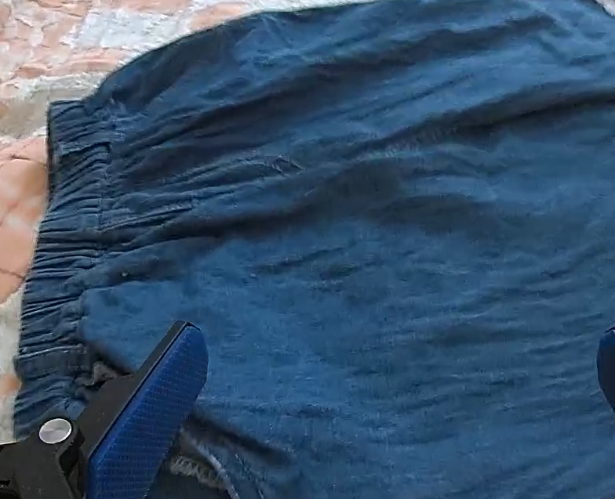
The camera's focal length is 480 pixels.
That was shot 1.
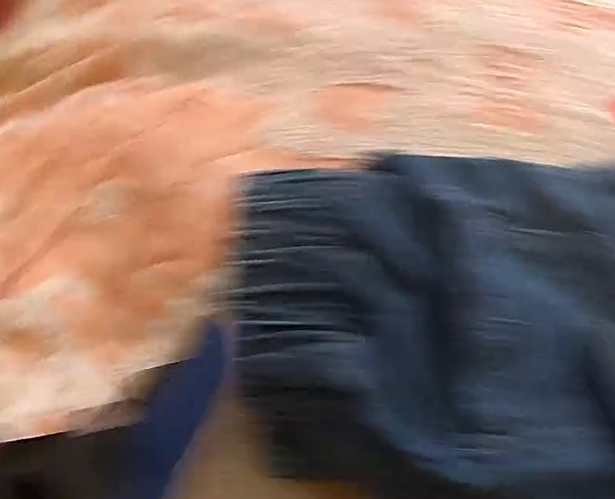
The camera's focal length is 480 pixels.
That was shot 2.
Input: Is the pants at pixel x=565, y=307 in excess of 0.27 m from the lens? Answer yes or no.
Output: No.
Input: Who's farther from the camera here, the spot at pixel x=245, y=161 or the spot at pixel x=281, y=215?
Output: spot at pixel x=245, y=161
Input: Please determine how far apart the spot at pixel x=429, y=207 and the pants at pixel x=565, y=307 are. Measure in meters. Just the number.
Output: 0.068
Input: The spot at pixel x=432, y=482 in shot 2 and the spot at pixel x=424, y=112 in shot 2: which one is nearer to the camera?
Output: spot at pixel x=432, y=482 in shot 2
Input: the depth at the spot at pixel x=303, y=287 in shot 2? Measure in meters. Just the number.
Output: 0.170
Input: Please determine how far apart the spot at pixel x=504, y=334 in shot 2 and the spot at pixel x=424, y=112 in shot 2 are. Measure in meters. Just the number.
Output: 0.162
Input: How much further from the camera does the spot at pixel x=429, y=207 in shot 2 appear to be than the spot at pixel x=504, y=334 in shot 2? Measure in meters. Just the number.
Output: 0.029
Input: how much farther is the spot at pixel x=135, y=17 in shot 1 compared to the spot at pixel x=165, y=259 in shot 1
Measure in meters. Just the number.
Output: 0.183
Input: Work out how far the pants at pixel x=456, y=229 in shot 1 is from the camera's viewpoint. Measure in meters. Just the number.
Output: 0.196
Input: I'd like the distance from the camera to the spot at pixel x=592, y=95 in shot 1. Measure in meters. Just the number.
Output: 0.231
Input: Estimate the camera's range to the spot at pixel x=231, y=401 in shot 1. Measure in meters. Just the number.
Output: 0.139
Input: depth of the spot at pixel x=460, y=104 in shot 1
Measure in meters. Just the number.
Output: 0.233
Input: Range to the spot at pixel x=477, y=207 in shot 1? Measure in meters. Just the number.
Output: 0.201
